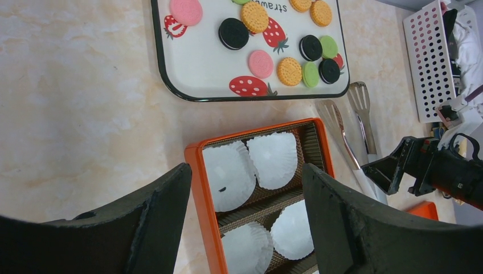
fingertip plane to the green cookie at column 309, row 69 ... 283 millimetres
forward TCP travel left to the orange cookie at column 289, row 68 ... 265 millimetres
fingertip plane to the strawberry-printed tray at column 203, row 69 ... 211 millimetres
lateral correction for the green cookie at column 309, row 69 ... right
end effector lateral offset to the orange cookie at column 289, row 68 ... right 70 millimetres
the orange compartmented box at column 260, row 209 approach-axis distance ahead of gripper ... 55 millimetres
